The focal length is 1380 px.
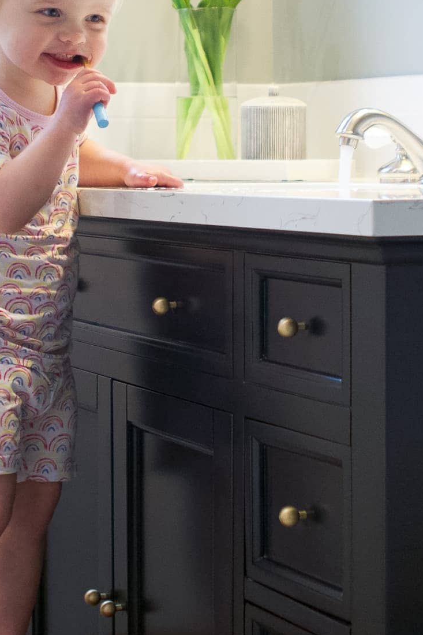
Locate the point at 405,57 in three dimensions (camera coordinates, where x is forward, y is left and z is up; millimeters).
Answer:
(2169, -310, 414)

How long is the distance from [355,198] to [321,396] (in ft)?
0.68

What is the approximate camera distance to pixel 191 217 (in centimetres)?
148

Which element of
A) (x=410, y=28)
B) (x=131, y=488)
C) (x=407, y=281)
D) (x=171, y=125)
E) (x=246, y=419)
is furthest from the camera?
(x=171, y=125)

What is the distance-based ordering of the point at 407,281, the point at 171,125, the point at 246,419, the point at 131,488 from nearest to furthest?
the point at 407,281 → the point at 246,419 → the point at 131,488 → the point at 171,125

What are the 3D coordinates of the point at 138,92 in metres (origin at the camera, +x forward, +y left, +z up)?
(2.55, 0.14, 0.42)

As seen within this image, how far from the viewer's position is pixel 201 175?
2.29m

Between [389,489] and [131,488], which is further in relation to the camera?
[131,488]

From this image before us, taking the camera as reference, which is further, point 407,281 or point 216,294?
point 216,294

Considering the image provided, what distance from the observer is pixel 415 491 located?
3.99 ft

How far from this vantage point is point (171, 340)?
5.31ft

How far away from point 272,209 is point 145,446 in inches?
19.8

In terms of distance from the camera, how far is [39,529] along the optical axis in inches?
67.3

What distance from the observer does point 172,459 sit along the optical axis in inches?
64.5

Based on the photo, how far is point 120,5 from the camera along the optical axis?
254 centimetres

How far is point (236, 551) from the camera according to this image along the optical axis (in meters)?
1.48

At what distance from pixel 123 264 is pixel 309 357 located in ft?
1.57

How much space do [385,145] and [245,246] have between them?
736 mm

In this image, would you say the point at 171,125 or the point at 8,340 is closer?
the point at 8,340

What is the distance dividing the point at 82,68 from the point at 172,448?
46cm

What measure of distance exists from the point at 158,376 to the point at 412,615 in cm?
52

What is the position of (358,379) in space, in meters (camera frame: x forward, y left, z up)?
(1.24, -0.13, -0.05)

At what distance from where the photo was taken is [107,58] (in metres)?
2.54
